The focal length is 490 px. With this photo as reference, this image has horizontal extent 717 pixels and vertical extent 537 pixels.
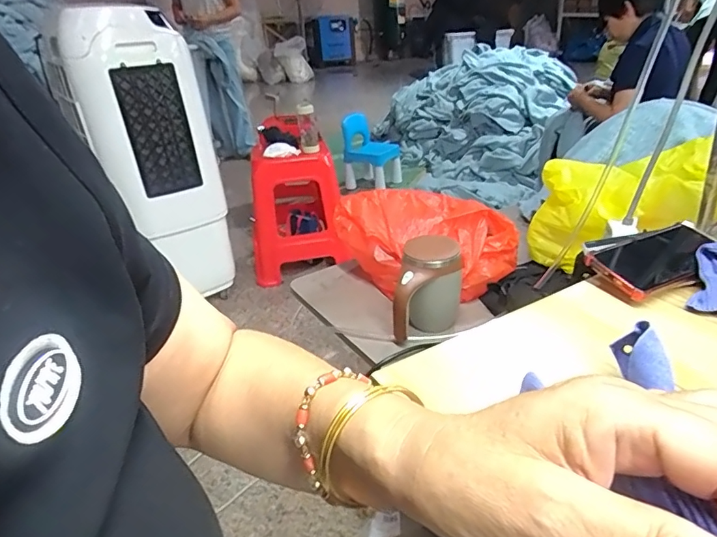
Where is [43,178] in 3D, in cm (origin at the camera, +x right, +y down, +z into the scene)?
(-10.5, -3.0, 17.5)

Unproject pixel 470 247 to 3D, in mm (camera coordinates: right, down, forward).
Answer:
(190, -35, 815)

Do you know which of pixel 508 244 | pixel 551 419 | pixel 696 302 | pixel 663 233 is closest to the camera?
pixel 551 419

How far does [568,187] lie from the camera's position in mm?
789

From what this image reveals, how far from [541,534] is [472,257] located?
69.2 centimetres

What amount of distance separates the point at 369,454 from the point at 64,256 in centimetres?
13.2

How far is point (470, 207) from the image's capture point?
2.790 feet

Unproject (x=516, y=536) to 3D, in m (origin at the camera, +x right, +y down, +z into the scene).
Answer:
(0.048, 0.081, 0.143)

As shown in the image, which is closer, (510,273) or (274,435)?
(274,435)

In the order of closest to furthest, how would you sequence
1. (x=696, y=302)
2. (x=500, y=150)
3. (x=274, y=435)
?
(x=274, y=435) → (x=696, y=302) → (x=500, y=150)

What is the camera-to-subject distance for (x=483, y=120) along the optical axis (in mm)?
2780

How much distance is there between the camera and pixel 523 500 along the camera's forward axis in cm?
14.3

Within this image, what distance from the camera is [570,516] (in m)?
0.136

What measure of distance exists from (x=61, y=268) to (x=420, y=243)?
1.922ft

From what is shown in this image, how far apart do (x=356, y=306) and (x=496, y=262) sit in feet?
0.863

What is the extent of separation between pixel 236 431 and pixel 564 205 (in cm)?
68.9

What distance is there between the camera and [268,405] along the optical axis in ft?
0.902

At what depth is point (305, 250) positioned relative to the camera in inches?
75.76

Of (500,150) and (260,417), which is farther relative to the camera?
(500,150)

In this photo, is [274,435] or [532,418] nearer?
[532,418]

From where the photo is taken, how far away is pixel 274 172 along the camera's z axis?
6.122 feet

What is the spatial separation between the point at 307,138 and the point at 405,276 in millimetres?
1266

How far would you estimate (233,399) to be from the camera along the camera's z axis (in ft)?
0.956
